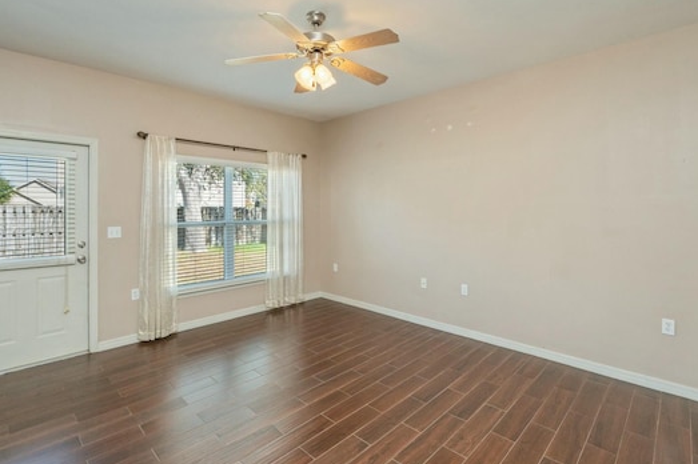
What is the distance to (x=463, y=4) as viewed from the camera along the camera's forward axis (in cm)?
236

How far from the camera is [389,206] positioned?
476 centimetres

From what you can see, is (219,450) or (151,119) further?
(151,119)

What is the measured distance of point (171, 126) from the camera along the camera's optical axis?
3.94m

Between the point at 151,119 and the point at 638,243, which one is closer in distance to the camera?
the point at 638,243

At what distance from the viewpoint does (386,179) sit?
478 centimetres

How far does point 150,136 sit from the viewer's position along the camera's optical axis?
373cm

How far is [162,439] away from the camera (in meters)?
2.19

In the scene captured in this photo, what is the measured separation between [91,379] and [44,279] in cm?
107

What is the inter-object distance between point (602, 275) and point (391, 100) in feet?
9.71

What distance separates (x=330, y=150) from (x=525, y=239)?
10.2ft

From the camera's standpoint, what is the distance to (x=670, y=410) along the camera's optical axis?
2.61 m

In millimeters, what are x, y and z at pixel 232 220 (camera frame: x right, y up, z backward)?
(-1550, 158, -4675)

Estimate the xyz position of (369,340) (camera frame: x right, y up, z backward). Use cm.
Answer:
(21, -117, -388)

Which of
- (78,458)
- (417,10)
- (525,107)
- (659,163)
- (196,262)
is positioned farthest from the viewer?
(196,262)

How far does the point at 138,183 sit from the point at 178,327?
5.52 feet

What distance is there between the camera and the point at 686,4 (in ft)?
7.85

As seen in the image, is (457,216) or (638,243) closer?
(638,243)

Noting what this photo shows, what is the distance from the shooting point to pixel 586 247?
322 centimetres

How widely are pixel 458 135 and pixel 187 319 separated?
3.80 m

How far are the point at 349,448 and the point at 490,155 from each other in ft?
10.0

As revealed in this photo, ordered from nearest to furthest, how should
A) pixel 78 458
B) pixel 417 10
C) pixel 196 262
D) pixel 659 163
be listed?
pixel 78 458 < pixel 417 10 < pixel 659 163 < pixel 196 262

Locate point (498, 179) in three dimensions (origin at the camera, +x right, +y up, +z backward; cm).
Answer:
(156, 56, -373)
